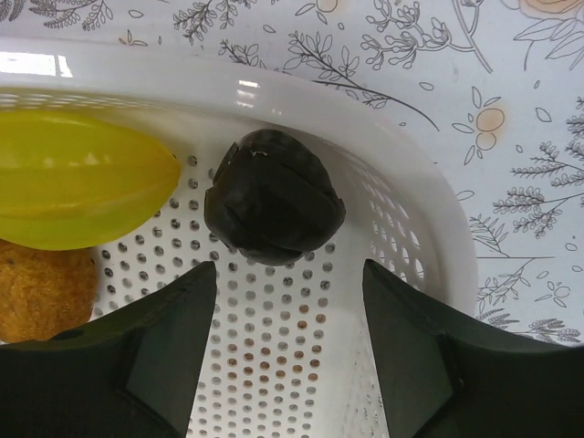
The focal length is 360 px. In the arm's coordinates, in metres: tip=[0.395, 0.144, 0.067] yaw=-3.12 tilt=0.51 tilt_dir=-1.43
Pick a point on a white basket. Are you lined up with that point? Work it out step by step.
White basket: pixel (288, 371)
Spot straight below the gripper: (289, 266)
Gap right in the image ≈ -0.005 m
Gap up in the image ≈ -0.102 m
Image right, in the arm's axes = (cos(yaw), sin(yaw)) = (cos(-3.12), sin(-3.12)) = (-1.000, -0.022)
Image up, in the arm's axes = (-sin(yaw), cos(yaw)) = (0.022, -1.000)
Move = gap right × image right + gap up × image up = -0.005 × (-1.000, -0.022) + (-0.102) × (0.022, -1.000) = (0.003, 0.102) m
Target = tip + move = (0.395, 0.144) + (0.003, 0.102) = (0.398, 0.246) m
Distance to move = √(0.003² + 0.102²) = 0.102 m
Lined up (within 0.02 m)? 0.102 ≥ 0.02, so no
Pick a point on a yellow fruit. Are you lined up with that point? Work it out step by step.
Yellow fruit: pixel (84, 178)
Spot straight below the gripper: (289, 266)
Gap right in the image ≈ -0.078 m
Gap up in the image ≈ 0.039 m
Image right, in the arm's axes = (cos(yaw), sin(yaw)) = (cos(-3.12), sin(-3.12)) = (-1.000, -0.022)
Image up, in the arm's axes = (-sin(yaw), cos(yaw)) = (0.022, -1.000)
Move = gap right × image right + gap up × image up = -0.078 × (-1.000, -0.022) + 0.039 × (0.022, -1.000) = (0.079, -0.037) m
Target = tip + move = (0.395, 0.144) + (0.079, -0.037) = (0.474, 0.107) m
Distance to move = √(0.079² + (-0.037)²) = 0.087 m
Lined up (within 0.02 m)? 0.087 ≥ 0.02, so no
